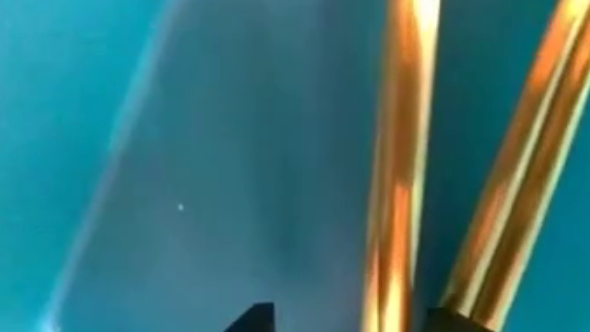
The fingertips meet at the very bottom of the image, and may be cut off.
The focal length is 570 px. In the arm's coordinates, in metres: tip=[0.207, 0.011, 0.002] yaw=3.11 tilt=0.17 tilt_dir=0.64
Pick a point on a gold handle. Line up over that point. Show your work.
Gold handle: pixel (404, 179)
Where the gripper would land: (367, 326)
Offset right in the image ≈ 0.004 m
Offset up in the image ≈ 0.029 m
Image right, in the arm's axes = (cos(yaw), sin(yaw)) = (cos(3.11), sin(3.11)) = (-1.000, 0.032)
Image up, in the arm's axes = (-sin(yaw), cos(yaw)) = (-0.032, -1.000)
Move = offset right * image right + offset up * image up = 0.004 * (-1.000, 0.032) + 0.029 * (-0.032, -1.000) = (-0.005, -0.029) m
Goal = tip + move = (0.207, 0.011) + (-0.005, -0.029) = (0.202, -0.018) m
Distance to move = sqrt((-0.005)^2 + (-0.029)^2) = 0.029 m
Lined up to begin with (within 0.02 m)? 0.029 >= 0.02, so no
